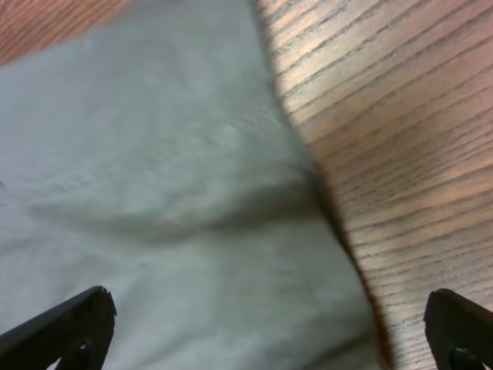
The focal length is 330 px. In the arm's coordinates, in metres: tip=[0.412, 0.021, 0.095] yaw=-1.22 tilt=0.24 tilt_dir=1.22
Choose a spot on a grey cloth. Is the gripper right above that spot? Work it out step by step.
Grey cloth: at (129, 176)
Where the gripper would land: (303, 197)
Error right in the image ≈ -0.111 m
Error up in the image ≈ 0.007 m
Image right, in the arm's axes = (cos(yaw), sin(yaw)) = (cos(-1.22), sin(-1.22)) = (0.344, -0.939)
Image up, in the arm's axes = (-sin(yaw), cos(yaw)) = (0.939, 0.344)
Move = error right * image right + error up * image up = -0.111 * (0.344, -0.939) + 0.007 * (0.939, 0.344) = (-0.032, 0.107) m
New position = tip + move = (0.412, 0.021) + (-0.032, 0.107) = (0.380, 0.128) m
Length of the move = sqrt((-0.032)^2 + 0.107^2) = 0.112 m
Lined up (within 0.02 m)? 0.112 >= 0.02, so no
